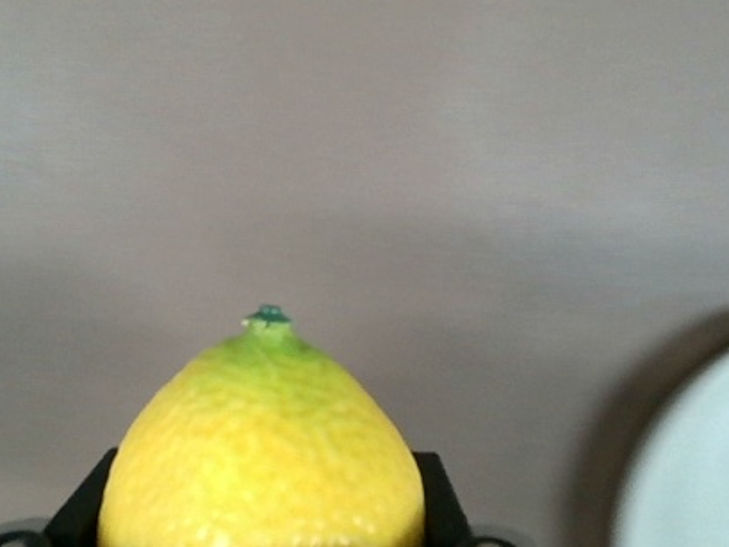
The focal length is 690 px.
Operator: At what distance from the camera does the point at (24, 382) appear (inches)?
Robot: 10
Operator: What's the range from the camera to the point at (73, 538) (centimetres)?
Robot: 12
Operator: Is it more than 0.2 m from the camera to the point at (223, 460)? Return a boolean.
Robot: False
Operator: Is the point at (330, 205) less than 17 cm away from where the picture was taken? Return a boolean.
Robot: False
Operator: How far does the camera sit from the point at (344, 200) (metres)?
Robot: 0.28
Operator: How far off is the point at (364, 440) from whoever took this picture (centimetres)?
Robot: 13
